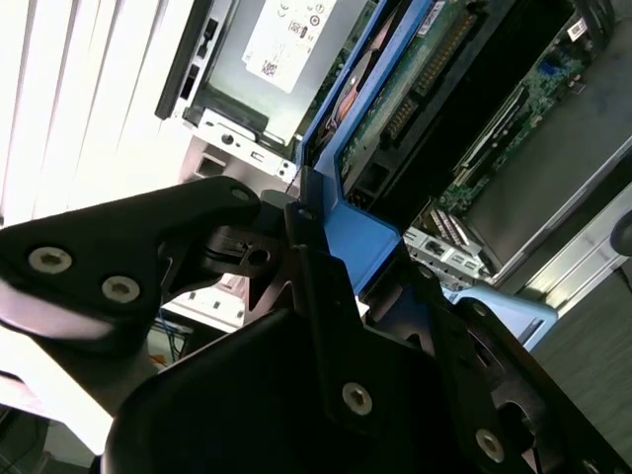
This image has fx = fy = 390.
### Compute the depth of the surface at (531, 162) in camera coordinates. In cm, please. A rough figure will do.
42

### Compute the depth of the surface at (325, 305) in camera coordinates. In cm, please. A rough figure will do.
8

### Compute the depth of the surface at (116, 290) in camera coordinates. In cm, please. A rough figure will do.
7

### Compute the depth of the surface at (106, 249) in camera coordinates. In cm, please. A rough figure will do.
7

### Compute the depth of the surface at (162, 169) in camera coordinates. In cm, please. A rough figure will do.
49

